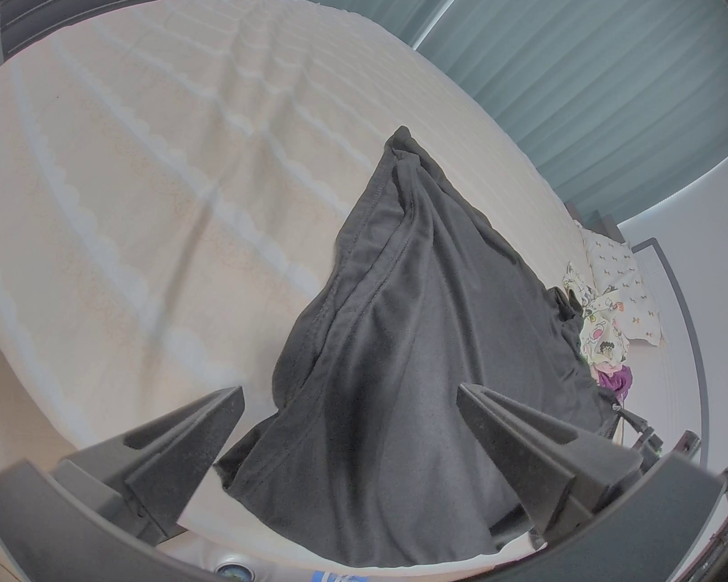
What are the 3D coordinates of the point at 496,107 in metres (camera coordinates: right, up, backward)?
(0.808, 1.072, -1.039)

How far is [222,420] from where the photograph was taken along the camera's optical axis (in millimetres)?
75

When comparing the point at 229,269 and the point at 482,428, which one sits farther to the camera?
the point at 229,269

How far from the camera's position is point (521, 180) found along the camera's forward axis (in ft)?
1.974

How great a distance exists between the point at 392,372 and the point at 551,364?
30.6cm

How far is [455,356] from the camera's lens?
0.191m

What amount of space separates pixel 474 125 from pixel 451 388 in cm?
74.2

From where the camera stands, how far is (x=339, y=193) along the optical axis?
18.9 cm

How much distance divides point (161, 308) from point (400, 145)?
0.285 metres

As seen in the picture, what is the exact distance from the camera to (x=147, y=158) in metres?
0.109

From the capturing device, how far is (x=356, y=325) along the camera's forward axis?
152mm

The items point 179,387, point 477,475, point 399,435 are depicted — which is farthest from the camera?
point 477,475

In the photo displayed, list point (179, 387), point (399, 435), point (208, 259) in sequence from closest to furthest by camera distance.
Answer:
point (179, 387), point (208, 259), point (399, 435)

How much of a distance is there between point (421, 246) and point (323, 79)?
0.278 metres

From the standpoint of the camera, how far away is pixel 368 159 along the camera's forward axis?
226 millimetres

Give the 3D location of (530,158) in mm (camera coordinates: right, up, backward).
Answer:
(1083, 825, -1179)

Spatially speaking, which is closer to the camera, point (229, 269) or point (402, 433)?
point (229, 269)

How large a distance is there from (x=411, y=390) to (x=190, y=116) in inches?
11.18

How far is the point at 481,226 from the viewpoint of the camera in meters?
0.284

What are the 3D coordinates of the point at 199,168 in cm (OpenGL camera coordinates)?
(-11.7, 8.7, -13.0)

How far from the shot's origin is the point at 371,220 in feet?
0.622

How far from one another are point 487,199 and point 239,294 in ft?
1.353
